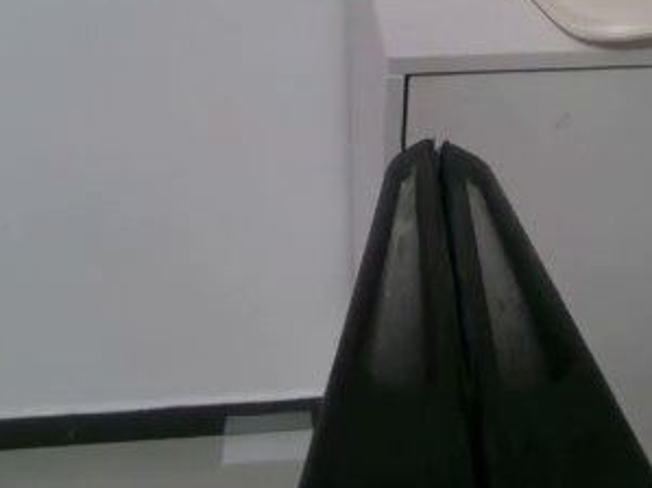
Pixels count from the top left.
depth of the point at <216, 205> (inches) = 28
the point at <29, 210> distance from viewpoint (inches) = 28
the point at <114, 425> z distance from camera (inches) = 37
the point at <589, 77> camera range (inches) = 13
